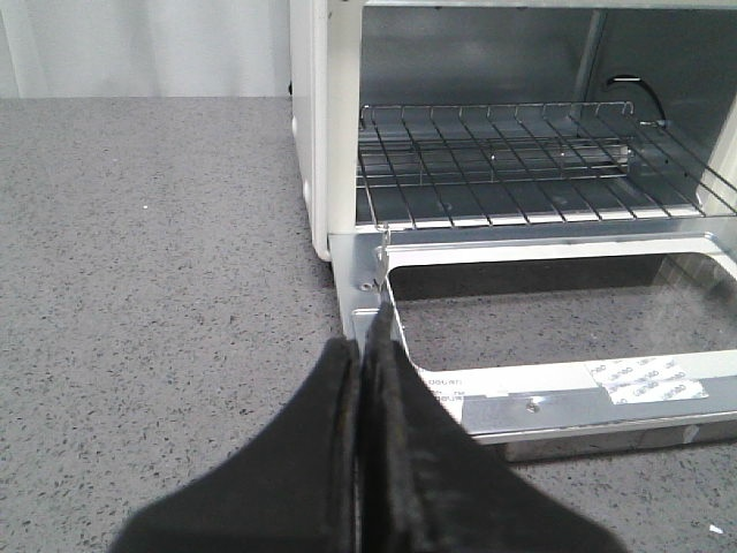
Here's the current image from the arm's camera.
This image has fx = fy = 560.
**Question:** does the surface at x=104, y=396 sit further than 22 inches away from the lens
Reply YES or NO.
**Answer:** NO

**Question:** does the surface at x=199, y=323 sit further than 30 inches away from the lens
Reply YES or NO.
**Answer:** NO

**Question:** does the surface at x=653, y=515 sit further than 20 inches away from the lens
Reply YES or NO.
**Answer:** NO

**Question:** does the surface at x=424, y=407 sit further than 2 inches away from the lens
Reply YES or NO.
**Answer:** YES

**Question:** does the surface at x=150, y=365 sit further than 20 inches away from the lens
Reply YES or NO.
**Answer:** NO

**Question:** does the surface at x=146, y=166 sit further than 40 inches away from the lens
Reply YES or NO.
**Answer:** NO

